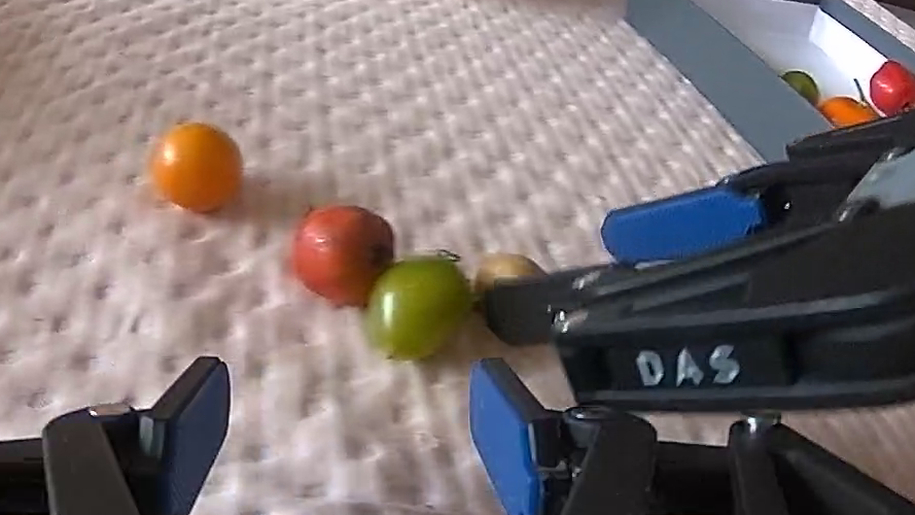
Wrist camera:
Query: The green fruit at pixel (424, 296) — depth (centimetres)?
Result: 21.1
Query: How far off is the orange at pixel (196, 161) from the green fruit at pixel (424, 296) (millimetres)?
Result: 93
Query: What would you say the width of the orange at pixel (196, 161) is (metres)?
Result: 0.032
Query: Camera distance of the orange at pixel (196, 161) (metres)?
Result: 0.254
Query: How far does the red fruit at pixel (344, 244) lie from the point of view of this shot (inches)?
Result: 8.8
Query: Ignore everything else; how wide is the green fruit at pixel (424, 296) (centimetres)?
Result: 2.9
